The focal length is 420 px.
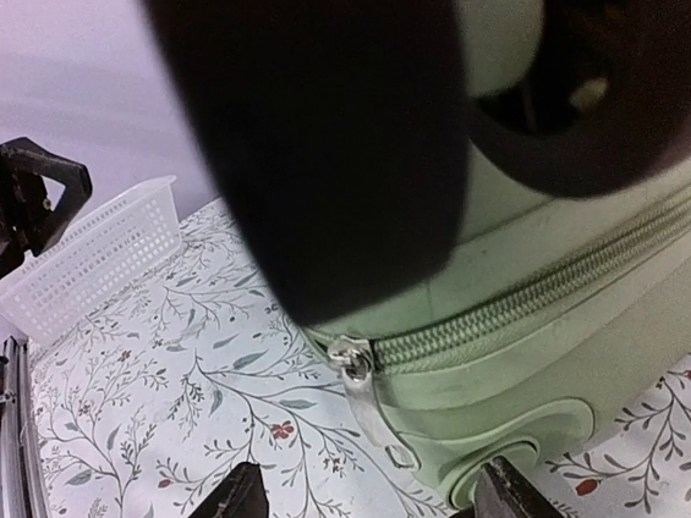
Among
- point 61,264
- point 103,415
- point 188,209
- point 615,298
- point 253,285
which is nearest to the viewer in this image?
point 615,298

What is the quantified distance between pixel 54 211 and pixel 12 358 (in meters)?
0.55

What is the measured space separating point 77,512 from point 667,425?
0.38 meters

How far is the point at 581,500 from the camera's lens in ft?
0.47

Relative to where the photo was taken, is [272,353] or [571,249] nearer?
[571,249]

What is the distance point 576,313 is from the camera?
0.372 ft

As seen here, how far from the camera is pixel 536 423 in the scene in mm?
136

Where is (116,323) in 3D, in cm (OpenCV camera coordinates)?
(-29.3, 8.0, 47.5)

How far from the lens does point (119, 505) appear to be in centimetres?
22.2

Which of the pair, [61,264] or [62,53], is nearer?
[61,264]

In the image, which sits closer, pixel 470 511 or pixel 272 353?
pixel 470 511

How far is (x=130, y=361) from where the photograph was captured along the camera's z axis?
1.258 ft

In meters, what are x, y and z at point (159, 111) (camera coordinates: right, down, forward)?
(-0.380, -0.300, 0.759)

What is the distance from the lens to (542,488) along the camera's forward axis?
0.16m

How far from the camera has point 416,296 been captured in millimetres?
98

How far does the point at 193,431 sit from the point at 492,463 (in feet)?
0.80

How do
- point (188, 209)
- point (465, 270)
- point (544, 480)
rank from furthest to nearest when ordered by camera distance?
point (188, 209)
point (544, 480)
point (465, 270)

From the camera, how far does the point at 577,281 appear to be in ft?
0.35

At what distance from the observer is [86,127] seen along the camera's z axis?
0.67 metres

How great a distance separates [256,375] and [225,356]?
1.93 inches

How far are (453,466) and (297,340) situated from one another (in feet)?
0.67

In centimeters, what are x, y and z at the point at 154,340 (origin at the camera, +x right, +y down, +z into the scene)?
(-20.0, 8.4, 40.0)

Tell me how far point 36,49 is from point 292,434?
800mm
